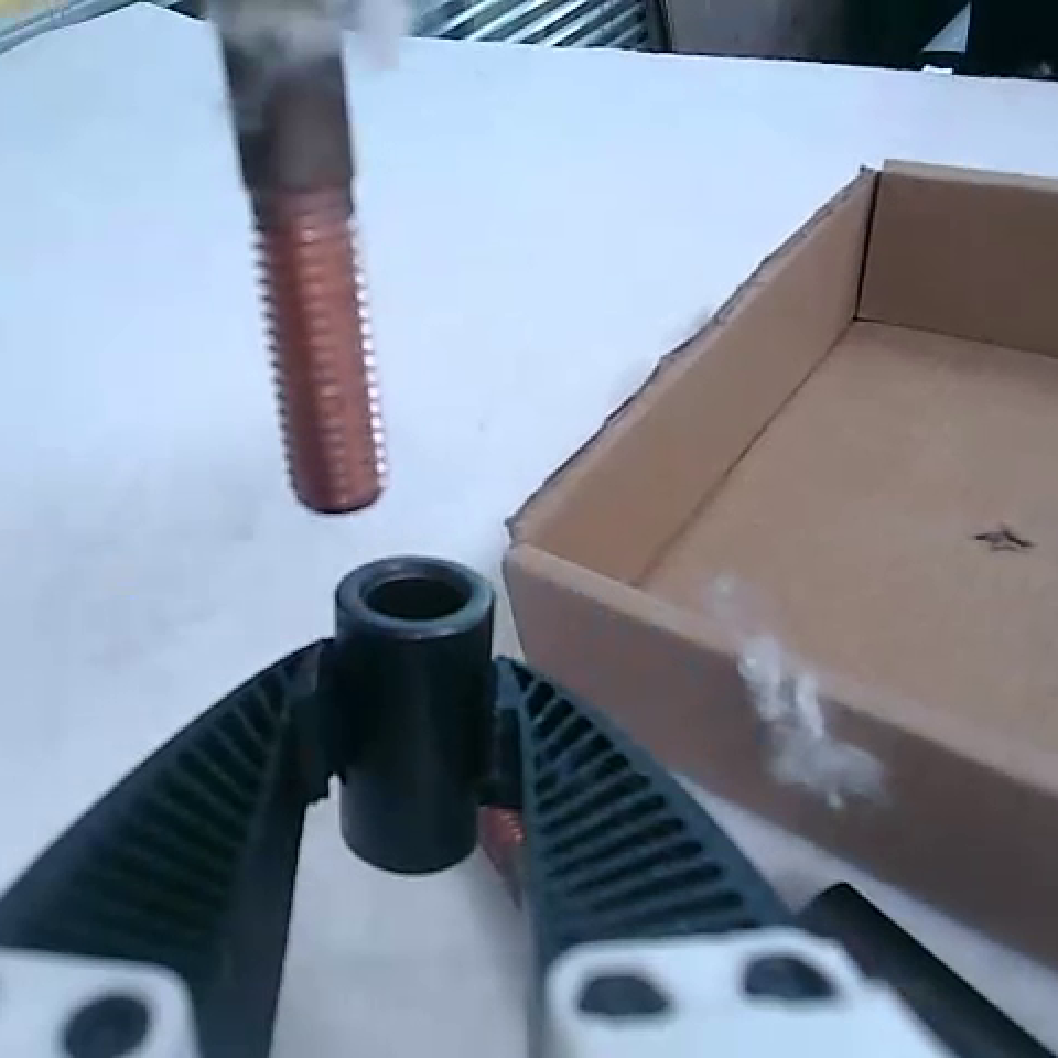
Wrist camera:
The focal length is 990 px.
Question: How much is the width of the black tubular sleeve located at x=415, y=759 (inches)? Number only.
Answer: 0.7

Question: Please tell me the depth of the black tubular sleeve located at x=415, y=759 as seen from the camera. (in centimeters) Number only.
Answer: 11.8

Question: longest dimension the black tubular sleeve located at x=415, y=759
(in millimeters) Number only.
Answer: 40

